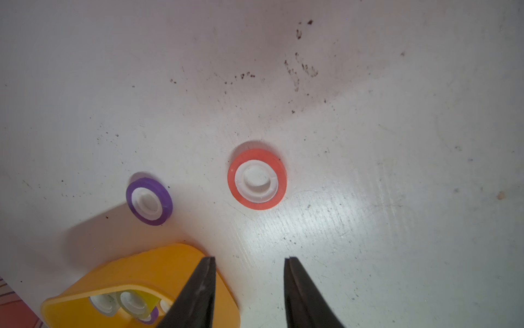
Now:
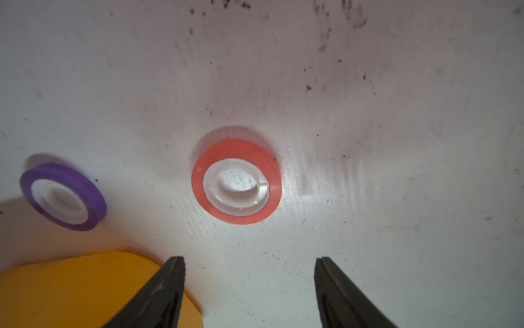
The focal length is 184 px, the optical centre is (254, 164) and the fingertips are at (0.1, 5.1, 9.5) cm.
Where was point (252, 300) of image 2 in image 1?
[279, 291]
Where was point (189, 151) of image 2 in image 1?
[225, 160]
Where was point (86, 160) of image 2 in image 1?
[164, 173]
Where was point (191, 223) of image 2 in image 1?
[228, 215]
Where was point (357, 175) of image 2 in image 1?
[338, 164]
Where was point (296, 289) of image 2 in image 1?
[315, 275]
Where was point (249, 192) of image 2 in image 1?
[265, 185]
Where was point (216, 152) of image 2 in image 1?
[242, 157]
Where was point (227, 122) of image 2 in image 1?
[247, 138]
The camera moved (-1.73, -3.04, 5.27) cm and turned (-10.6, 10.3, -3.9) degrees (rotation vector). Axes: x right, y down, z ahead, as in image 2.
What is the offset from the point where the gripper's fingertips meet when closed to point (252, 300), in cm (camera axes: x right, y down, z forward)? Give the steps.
In image 1: (279, 291)
Lens distortion: small
With the camera's turn undone = (279, 291) rotated by (10.6, -10.3, 3.9) degrees = (238, 246)
Disparity in y = 246 - 300 = -54 px
Pixels from centre = 246 - 164 = 82 px
Depth = (focal length × move down - pixels from centre × move ahead) / disparity = (184 × (-3.04) - 82 × 5.27) / (-54) = (-559.36 - 432.14) / (-54) = -991.5 / (-54) = 18.4 cm
Right of the camera ≈ -0.2 cm
Down from the camera ≈ 12.7 cm
Offset = (right, down, depth) - fingertips = (-0.2, 12.7, 18.4) - (0.1, 5.1, 9.5) = (-0.3, 7.6, 8.9) cm
Would the fingertips close on that exact spot? no
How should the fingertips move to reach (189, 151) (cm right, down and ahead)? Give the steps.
In image 1: (225, 160)
Lens distortion: small
With the camera's turn undone = (225, 160) rotated by (10.6, -10.3, 3.9) degrees = (190, 121)
Disparity in y = 121 - 151 = -30 px
Pixels from centre = 121 - 164 = -43 px
Depth = (focal length × move down - pixels from centre × move ahead) / disparity = (184 × (-3.04) - (-43) × 5.27) / (-30) = (-559.36 - (-226.61)) / (-30) = -332.75 / (-30) = 11.1 cm
Right of the camera = (x - centre x) × depth / focal length = (189 - 254) × 11.1 / 184 = -3.9 cm
Down from the camera = (y - centre y) × depth / focal length = (151 - 164) × 11.1 / 184 = -0.8 cm
Offset = (right, down, depth) - fingertips = (-3.9, -0.8, 11.1) - (0.1, 5.1, 9.5) = (-4.0, -5.9, 1.6) cm
Would the fingertips close on that exact spot? no
